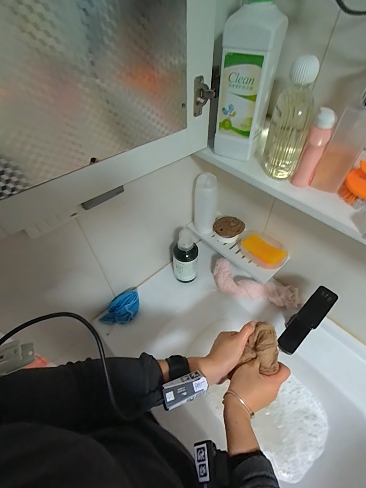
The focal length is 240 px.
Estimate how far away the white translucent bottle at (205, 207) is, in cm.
63.2
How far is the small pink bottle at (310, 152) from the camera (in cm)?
37.3
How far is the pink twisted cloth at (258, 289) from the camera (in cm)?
67.6
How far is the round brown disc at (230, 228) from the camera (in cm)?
66.7
